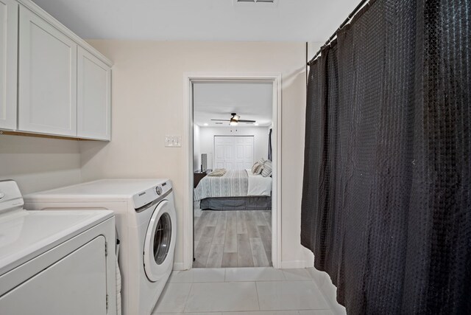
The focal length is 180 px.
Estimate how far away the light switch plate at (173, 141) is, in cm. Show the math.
Endpoints: (164, 141), (181, 141)
True size ≈ 16.6 cm
Apparent size = 181 - 164 = 17 px
Distance = focal length · true size / apparent size = 180 · 16.6 / 17 = 175.8 cm
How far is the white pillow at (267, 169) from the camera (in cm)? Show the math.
Endpoints: (269, 160), (265, 177)
True size ≈ 39.1 cm
Apparent size = √((269 - 265)² + (177 - 160)²) = 17 px
Distance = focal length · true size / apparent size = 180 · 39.1 / 17 = 414.0 cm
